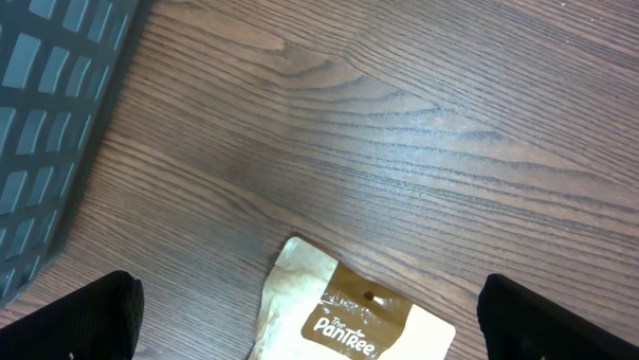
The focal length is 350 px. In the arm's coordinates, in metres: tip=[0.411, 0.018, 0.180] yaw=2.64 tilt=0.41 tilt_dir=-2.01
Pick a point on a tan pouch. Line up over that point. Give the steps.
Tan pouch: at (332, 317)
Where the gripper would land: (307, 201)
Offset right in the picture: about 0.021 m
Offset up in the picture: about -0.089 m
Picture right, in the arm's axes = (cos(yaw), sin(yaw)) = (cos(2.64), sin(2.64)) = (-0.877, 0.481)
Picture up, in the arm's axes = (-sin(yaw), cos(yaw)) = (-0.481, -0.877)
Move = offset right * picture right + offset up * picture up = 0.021 * (-0.877, 0.481) + (-0.089) * (-0.481, -0.877) = (0.024, 0.088) m
Target = tip + move = (0.411, 0.018) + (0.024, 0.088) = (0.435, 0.106) m
Length of the move = sqrt(0.024^2 + 0.088^2) = 0.091 m
Lined up already (within 0.02 m)? 0.091 >= 0.02, so no
